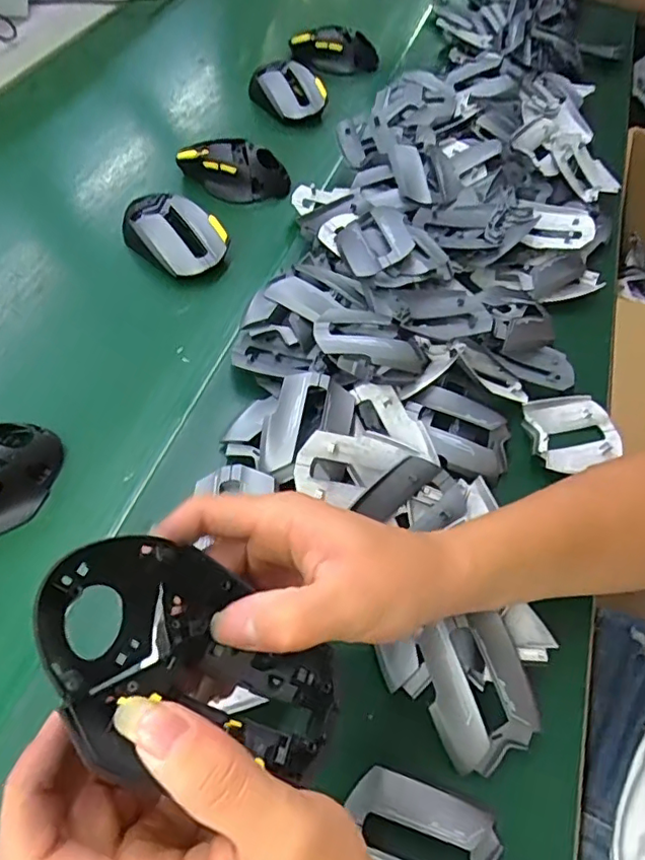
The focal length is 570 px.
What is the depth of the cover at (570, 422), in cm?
43.6
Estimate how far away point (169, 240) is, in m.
0.49
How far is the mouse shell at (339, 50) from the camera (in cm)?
75.0
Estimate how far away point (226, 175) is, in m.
0.56
